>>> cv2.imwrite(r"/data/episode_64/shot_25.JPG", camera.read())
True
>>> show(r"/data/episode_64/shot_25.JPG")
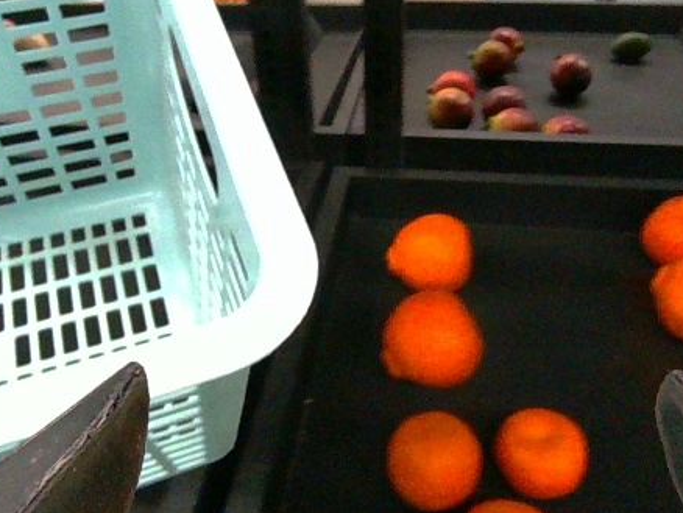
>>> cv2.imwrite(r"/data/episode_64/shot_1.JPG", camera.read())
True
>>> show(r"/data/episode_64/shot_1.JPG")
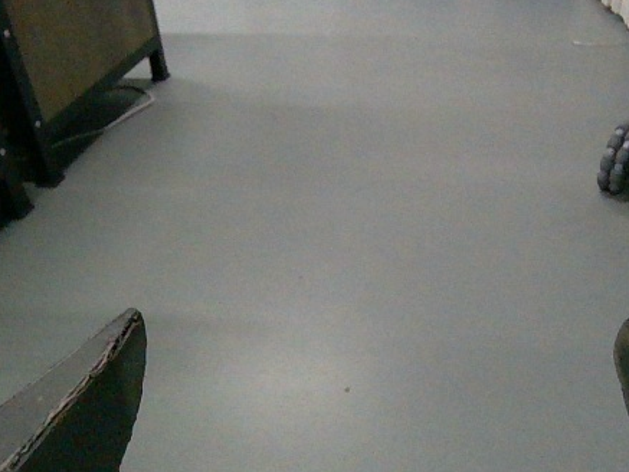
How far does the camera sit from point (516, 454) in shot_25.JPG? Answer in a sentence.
Along the camera's viewing axis, point (516, 454) in shot_25.JPG is 489 millimeters out.
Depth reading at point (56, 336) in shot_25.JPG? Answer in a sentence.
The estimated depth of point (56, 336) in shot_25.JPG from the camera is 378 millimeters.
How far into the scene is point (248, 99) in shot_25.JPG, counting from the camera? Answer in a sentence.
Point (248, 99) in shot_25.JPG sits 235 millimeters from the camera.
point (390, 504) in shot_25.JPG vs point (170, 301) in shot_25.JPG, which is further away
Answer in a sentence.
Between point (390, 504) in shot_25.JPG and point (170, 301) in shot_25.JPG, the greater distance from the camera belongs to point (390, 504) in shot_25.JPG.
